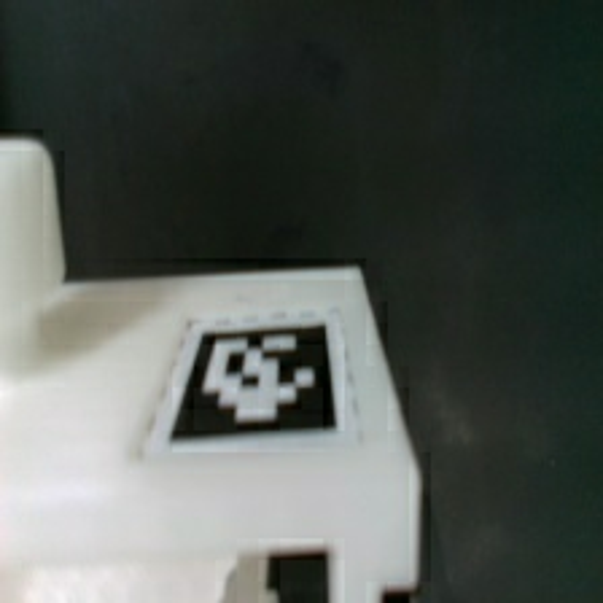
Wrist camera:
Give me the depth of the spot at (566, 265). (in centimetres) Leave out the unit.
14.5

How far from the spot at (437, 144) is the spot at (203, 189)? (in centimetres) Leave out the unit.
7.6

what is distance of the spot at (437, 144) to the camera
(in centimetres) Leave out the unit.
13.7

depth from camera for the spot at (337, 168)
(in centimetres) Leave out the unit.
13.8

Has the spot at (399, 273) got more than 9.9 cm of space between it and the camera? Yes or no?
Yes

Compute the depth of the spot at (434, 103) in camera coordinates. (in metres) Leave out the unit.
0.134

